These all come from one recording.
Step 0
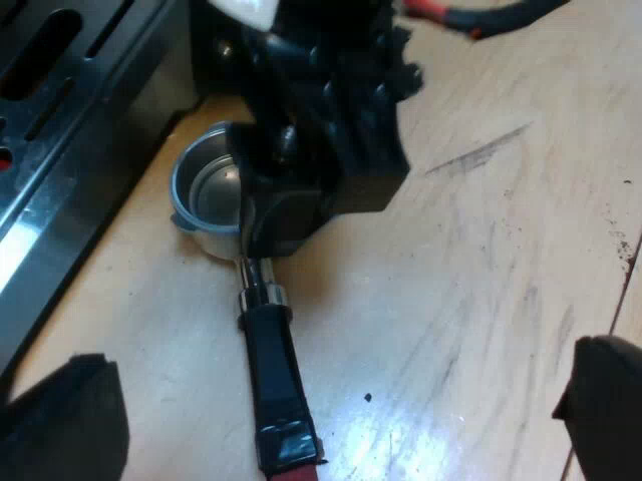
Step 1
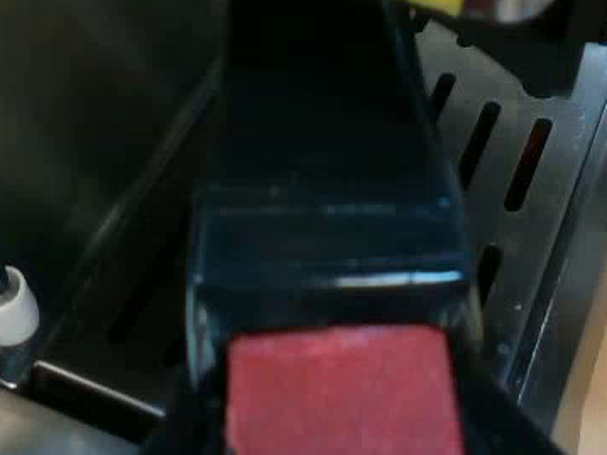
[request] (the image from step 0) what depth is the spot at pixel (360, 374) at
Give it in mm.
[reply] 291 mm
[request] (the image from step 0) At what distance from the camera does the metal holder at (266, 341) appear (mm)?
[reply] 272 mm
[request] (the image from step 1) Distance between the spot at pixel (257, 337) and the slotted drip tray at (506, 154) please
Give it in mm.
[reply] 216 mm
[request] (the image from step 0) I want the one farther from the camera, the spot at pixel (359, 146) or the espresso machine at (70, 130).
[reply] The espresso machine at (70, 130)
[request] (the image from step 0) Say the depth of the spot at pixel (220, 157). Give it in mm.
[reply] 307 mm
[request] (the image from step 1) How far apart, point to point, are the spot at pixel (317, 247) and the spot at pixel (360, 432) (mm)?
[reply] 17 mm
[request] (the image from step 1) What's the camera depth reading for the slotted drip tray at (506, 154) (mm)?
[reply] 293 mm
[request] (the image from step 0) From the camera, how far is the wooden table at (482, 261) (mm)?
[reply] 313 mm
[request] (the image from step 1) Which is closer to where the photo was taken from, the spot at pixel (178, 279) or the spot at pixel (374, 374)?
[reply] The spot at pixel (374, 374)
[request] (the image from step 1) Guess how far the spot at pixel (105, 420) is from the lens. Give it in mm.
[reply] 246 mm
